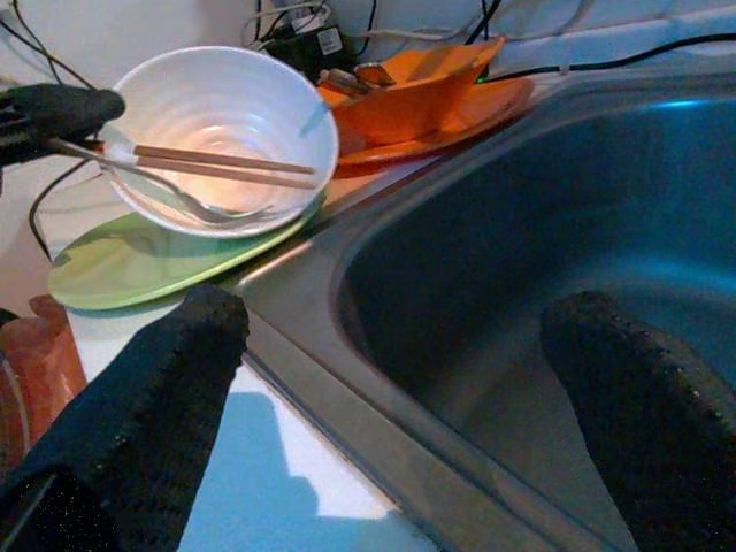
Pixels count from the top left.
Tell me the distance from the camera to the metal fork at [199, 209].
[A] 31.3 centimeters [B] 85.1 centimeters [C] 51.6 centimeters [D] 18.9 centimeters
[A]

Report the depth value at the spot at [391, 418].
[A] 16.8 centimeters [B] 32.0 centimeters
[A]

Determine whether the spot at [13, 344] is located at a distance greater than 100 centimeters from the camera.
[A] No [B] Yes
[A]

